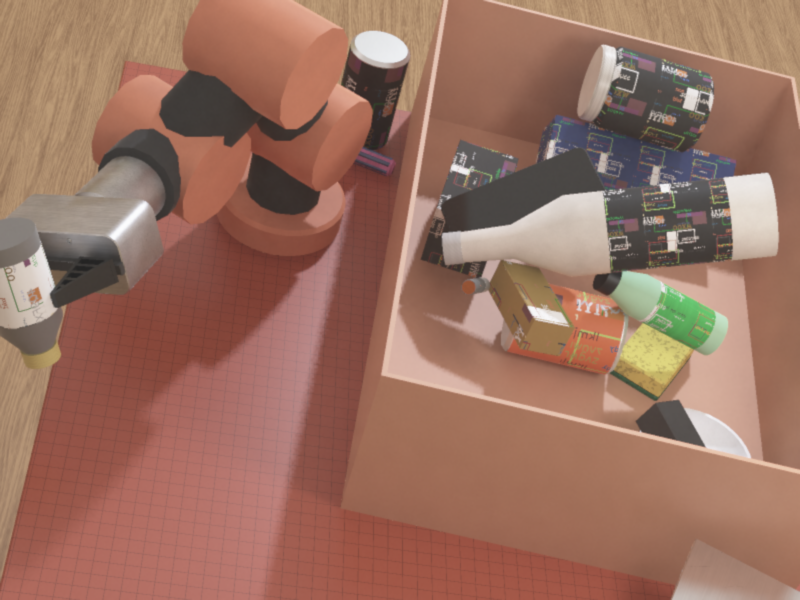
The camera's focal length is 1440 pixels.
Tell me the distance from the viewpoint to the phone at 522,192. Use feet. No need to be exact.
about 5 feet

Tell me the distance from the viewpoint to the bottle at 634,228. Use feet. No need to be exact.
about 4 feet

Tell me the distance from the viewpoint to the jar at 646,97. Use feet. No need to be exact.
about 5 feet

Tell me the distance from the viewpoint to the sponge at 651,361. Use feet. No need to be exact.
about 5 feet

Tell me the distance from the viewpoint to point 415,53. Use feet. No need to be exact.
about 10 feet

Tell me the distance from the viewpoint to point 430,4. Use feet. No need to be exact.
about 11 feet

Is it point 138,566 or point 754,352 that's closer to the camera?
point 138,566

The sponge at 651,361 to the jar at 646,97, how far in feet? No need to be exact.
about 1 foot

